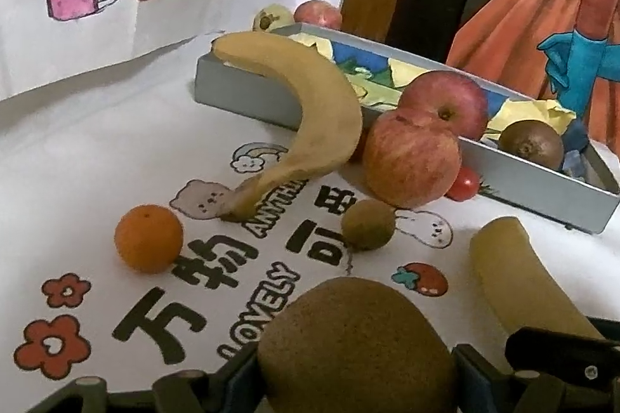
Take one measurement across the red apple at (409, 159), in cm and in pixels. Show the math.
Physical size ≈ 5.8 cm
Edge pixels: (365, 144), (456, 175)
Size in the image = √((456 - 365)² + (175 - 144)²) = 96 px
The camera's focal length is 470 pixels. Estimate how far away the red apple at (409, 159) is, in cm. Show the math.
Depth = focal length · physical size / size in the image = 470 · 5.8 / 96 = 28.4 cm
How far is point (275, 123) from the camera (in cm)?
35.2
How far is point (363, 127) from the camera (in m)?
0.304
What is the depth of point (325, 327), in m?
0.128
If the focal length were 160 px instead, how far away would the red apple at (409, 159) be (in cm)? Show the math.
Depth = focal length · physical size / size in the image = 160 · 5.8 / 96 = 9.7 cm
